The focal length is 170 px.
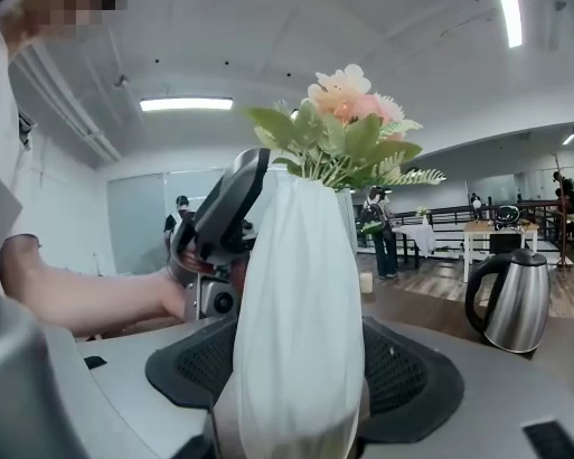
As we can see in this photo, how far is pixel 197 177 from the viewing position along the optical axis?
9.069ft

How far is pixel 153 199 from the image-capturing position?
95.84 inches

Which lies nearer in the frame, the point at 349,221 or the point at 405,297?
the point at 405,297

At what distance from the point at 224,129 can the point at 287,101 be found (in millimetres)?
1249

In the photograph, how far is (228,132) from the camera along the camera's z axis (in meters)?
2.914

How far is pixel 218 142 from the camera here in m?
2.927

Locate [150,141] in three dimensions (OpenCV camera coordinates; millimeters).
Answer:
(-2353, -1523, 2337)

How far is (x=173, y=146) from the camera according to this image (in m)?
2.578

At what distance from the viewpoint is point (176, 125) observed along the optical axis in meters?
2.382

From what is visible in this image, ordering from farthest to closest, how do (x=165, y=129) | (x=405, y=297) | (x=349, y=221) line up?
(x=349, y=221), (x=165, y=129), (x=405, y=297)

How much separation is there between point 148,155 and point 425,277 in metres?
4.833

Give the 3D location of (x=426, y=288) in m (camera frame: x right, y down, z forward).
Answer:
(1.704, 0.707, 1.625)

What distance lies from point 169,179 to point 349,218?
157.28 inches

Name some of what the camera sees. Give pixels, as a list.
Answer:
- white vase (295, 253)

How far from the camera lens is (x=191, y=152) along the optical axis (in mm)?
2738

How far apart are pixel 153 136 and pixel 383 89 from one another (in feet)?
13.850

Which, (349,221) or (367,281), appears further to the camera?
(349,221)

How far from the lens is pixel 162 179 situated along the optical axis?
250.6 cm
